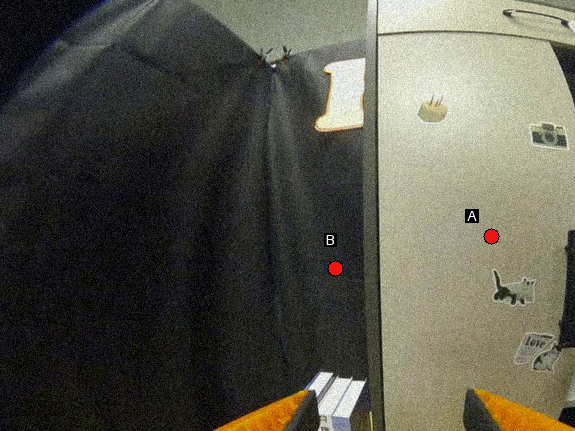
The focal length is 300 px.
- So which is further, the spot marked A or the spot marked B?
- I think the spot marked B.
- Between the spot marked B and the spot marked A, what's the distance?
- About 53.9 centimeters, straight-line.
